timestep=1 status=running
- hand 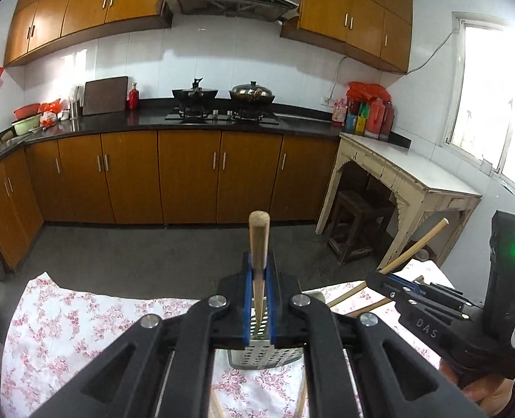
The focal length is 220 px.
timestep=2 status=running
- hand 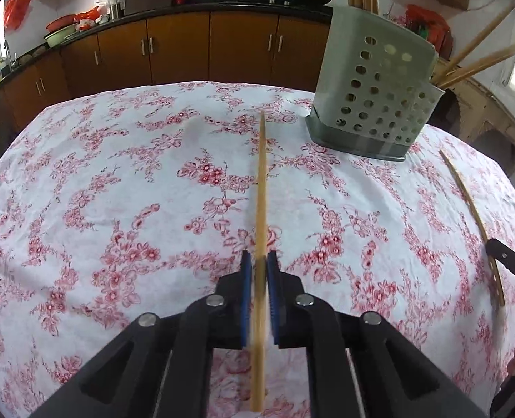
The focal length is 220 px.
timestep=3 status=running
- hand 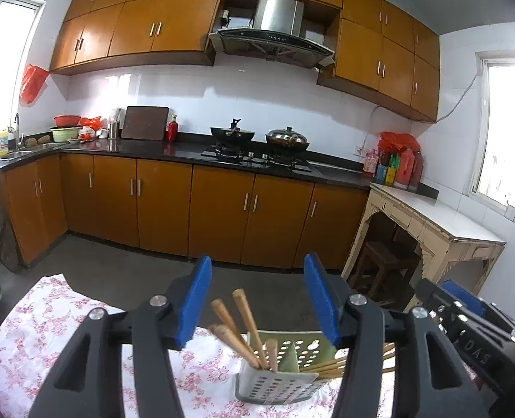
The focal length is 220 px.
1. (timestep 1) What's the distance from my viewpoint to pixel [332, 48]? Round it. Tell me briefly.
1.4 metres from the camera.
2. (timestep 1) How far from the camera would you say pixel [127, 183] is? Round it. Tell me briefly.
About 1.2 metres.
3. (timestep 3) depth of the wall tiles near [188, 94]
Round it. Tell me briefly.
That's 1.6 metres.
